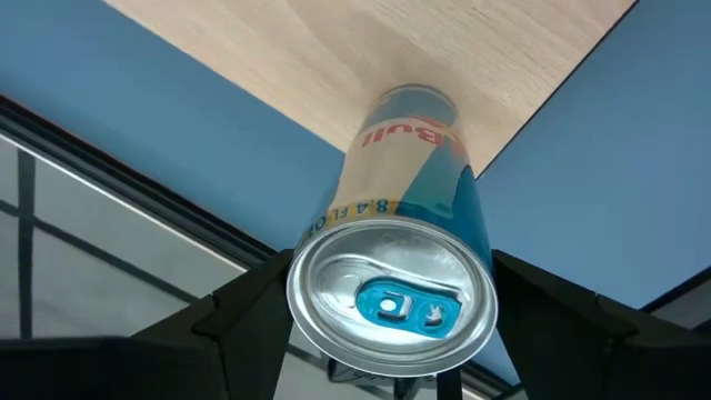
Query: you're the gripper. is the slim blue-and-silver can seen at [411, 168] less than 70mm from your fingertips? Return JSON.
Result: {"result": true}
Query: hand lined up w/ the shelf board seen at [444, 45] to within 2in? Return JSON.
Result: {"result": false}
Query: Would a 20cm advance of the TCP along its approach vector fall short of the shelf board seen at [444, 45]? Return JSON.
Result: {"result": false}
